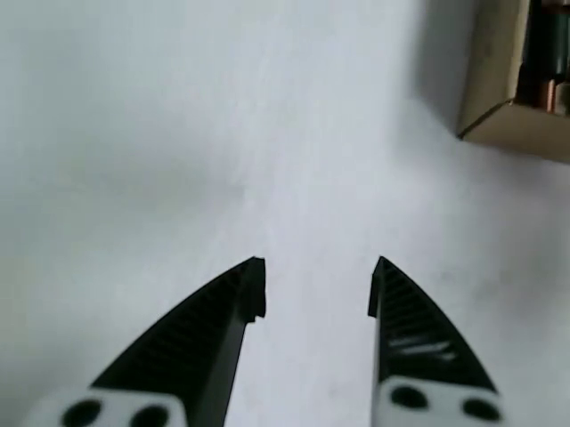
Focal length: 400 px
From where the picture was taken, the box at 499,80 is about 19.3 cm away.
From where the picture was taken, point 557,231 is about 22.3 cm away.
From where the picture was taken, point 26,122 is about 23.3 cm away.
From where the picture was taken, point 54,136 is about 23.1 cm away.
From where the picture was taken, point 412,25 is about 24.5 cm away.
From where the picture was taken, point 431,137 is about 23.3 cm away.
